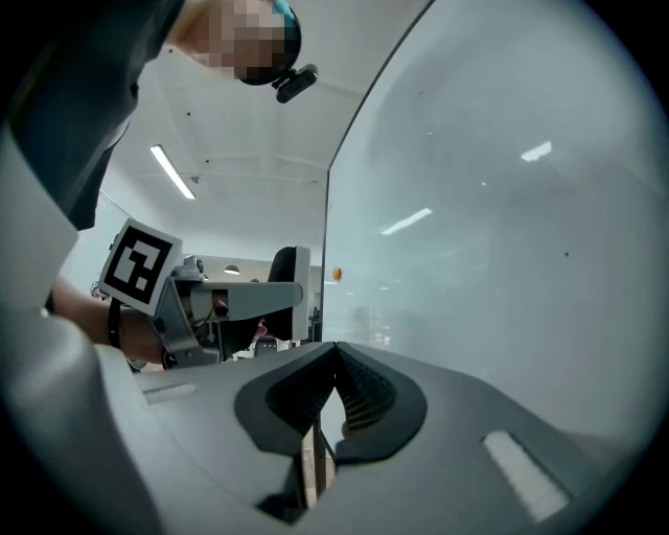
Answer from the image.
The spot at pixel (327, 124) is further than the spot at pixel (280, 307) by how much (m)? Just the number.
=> 2.03
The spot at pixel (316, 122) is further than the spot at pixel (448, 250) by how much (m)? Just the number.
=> 2.03
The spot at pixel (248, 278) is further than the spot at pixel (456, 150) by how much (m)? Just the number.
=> 4.41
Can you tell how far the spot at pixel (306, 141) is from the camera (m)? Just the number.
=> 2.51
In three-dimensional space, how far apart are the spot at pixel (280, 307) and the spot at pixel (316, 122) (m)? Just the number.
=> 3.17
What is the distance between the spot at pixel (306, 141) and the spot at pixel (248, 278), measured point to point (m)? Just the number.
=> 4.05
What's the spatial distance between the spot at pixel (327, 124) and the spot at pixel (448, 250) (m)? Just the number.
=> 3.16
